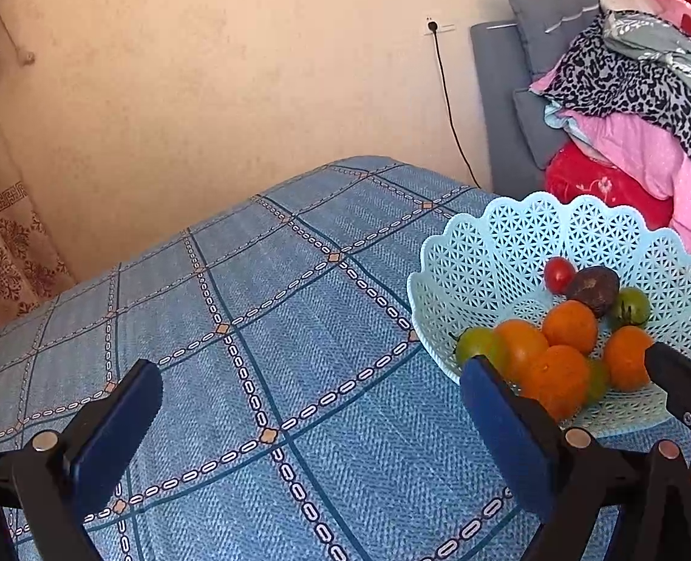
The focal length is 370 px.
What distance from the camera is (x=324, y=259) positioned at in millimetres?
369

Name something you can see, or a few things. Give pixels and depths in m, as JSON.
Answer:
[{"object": "blue-clothed desk", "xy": [253, 314], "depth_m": 0.338}]

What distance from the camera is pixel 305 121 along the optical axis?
3.745 ft

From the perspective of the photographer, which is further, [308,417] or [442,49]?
[442,49]

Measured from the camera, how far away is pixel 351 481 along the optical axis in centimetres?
19.8

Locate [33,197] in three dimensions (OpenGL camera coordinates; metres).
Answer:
(-0.961, 0.243, -0.833)

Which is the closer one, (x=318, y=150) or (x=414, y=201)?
(x=414, y=201)

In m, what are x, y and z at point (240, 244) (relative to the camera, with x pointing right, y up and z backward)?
(-0.131, 0.044, -0.452)

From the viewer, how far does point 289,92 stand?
1.073 metres

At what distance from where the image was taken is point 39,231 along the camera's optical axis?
0.838 m

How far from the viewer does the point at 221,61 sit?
3.075ft

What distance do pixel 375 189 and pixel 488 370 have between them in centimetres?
38.6

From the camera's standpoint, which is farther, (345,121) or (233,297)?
(345,121)

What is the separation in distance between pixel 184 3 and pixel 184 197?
0.620 m

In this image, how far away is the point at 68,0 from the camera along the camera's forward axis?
0.618 meters

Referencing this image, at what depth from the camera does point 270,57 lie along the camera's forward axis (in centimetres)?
99.3

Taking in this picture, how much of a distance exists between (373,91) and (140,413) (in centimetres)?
131.6

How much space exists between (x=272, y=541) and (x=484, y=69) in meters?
1.622
